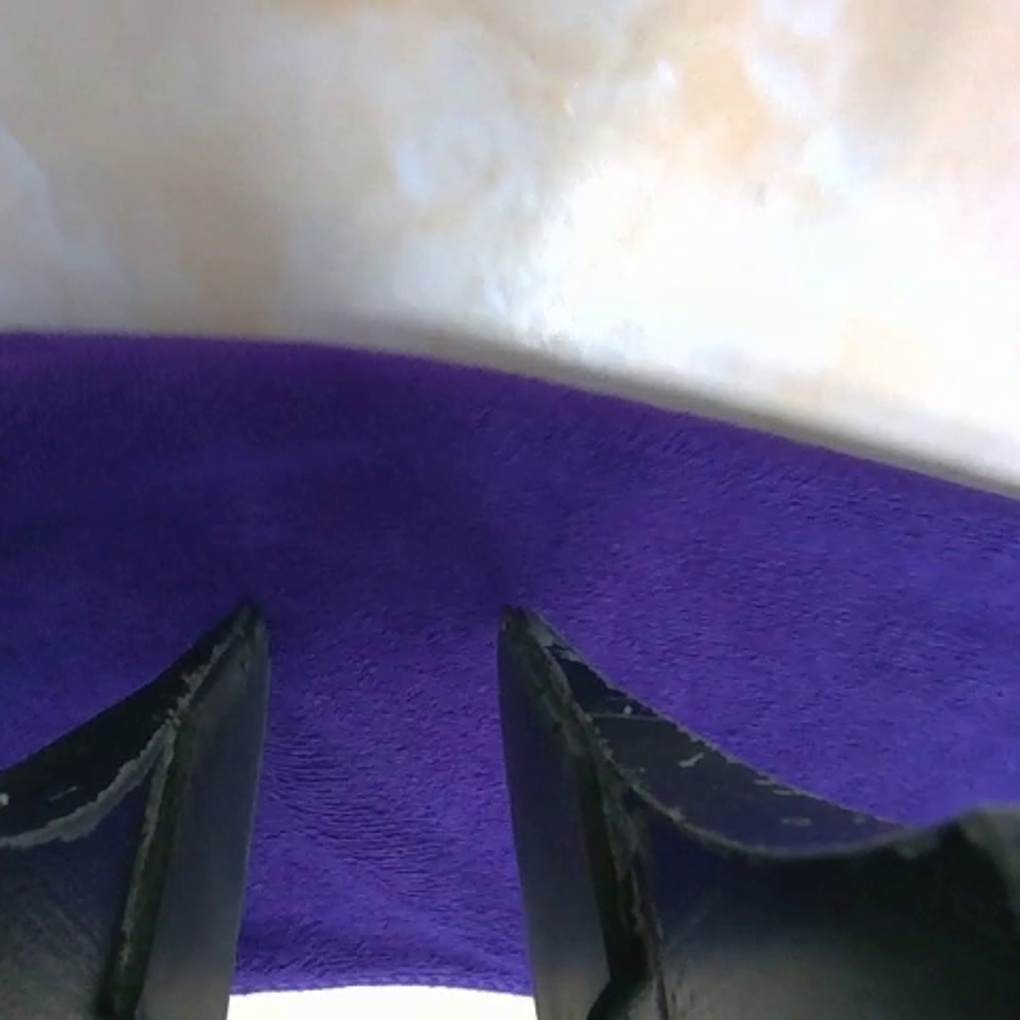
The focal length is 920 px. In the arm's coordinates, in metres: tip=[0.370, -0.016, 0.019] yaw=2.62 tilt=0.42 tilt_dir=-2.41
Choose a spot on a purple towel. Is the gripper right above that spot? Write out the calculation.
Purple towel: at (950, 649)
Going straight down, the gripper lands at: (377, 614)
Error right in the picture ≈ 0.114 m
Error up in the picture ≈ -0.020 m
Picture right, in the arm's axes = (cos(yaw), sin(yaw)) = (cos(2.62), sin(2.62)) = (-0.867, 0.498)
Picture up, in the arm's axes = (-sin(yaw), cos(yaw)) = (-0.498, -0.867)
Move = error right * picture right + error up * picture up = 0.114 * (-0.867, 0.498) + (-0.020) * (-0.498, -0.867) = (-0.089, 0.074) m
Goal = tip + move = (0.370, -0.016) + (-0.089, 0.074) = (0.281, 0.058) m
Distance to move = sqrt((-0.089)^2 + 0.074^2) = 0.116 m
Lined up (within 0.02 m)? 0.116 >= 0.02, so no
